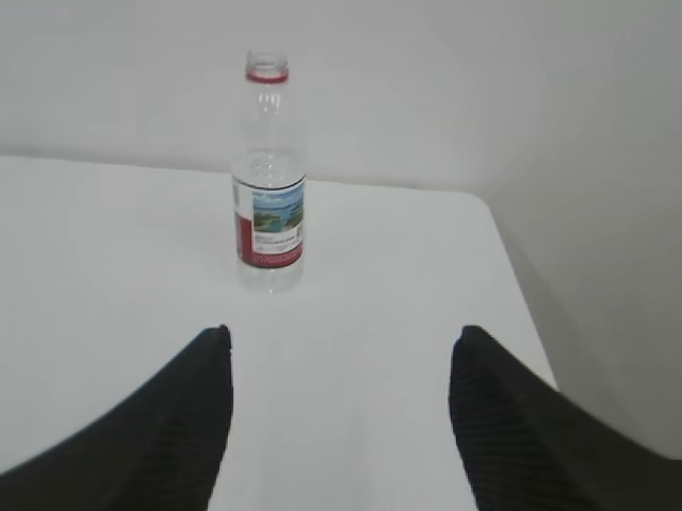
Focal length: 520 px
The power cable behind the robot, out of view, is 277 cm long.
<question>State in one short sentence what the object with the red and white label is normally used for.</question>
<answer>It is normally used for holding a drink, such as water.</answer>
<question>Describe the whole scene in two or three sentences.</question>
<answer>A clear plastic bottle with a red, white and picture-printed label stands upright on a plain white surface. Two dark gripper fingers reach in from the lower left and lower right corners. The background is a plain, pale grey-white.</answer>
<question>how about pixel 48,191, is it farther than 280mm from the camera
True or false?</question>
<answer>true</answer>
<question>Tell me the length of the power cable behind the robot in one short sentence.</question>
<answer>The power cable is 277 cm long.</answer>
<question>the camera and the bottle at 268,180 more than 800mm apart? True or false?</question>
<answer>false</answer>
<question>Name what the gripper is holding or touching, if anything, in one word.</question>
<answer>Nothing</answer>
